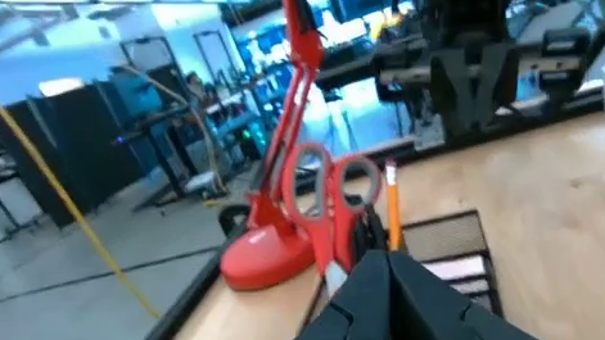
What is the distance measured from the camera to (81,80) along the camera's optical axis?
4.774 meters

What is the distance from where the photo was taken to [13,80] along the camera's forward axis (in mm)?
4655

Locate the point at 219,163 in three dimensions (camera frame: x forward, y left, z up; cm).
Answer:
(416.3, 79.9, 5.7)

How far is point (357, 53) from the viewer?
50.02 inches

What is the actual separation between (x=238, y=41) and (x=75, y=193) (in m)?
2.347

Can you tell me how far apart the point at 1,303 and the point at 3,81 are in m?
2.350

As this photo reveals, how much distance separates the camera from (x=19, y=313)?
318.0cm

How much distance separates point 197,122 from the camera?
4.103 m

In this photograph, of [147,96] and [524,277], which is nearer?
[524,277]

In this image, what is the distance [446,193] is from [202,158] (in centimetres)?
387.1

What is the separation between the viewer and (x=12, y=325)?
3.014m

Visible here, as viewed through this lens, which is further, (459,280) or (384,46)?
(384,46)

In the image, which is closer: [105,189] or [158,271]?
[158,271]

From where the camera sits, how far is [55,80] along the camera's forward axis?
473.7cm

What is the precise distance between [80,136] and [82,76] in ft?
2.220

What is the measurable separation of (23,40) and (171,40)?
147.7cm

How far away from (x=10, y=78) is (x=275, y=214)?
517.9 cm

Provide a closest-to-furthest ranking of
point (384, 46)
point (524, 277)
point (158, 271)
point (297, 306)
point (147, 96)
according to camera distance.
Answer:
1. point (524, 277)
2. point (384, 46)
3. point (297, 306)
4. point (158, 271)
5. point (147, 96)

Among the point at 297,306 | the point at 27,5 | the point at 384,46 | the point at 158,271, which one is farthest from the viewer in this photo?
the point at 27,5

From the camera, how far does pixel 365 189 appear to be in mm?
659

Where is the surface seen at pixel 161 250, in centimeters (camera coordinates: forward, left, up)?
(329.1, 107.8, -62.7)

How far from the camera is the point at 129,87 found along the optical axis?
4.042 metres

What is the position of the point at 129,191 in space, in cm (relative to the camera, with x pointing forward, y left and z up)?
(522.4, 207.2, -27.1)
